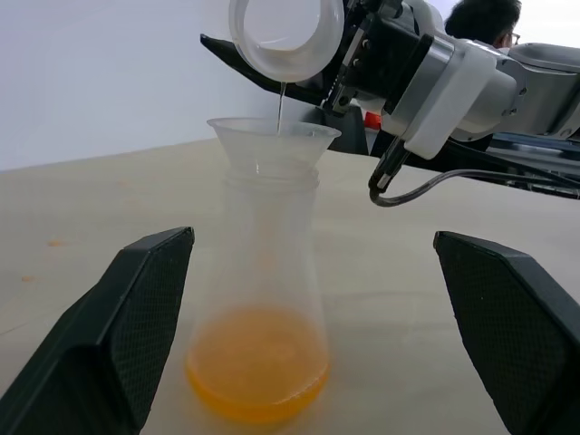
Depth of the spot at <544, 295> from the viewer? roughly 6 cm
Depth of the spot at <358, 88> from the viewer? roughly 18 cm
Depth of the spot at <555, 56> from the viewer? roughly 22 cm
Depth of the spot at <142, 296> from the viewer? roughly 7 cm
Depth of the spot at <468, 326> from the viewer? roughly 8 cm
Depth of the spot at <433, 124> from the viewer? roughly 17 cm
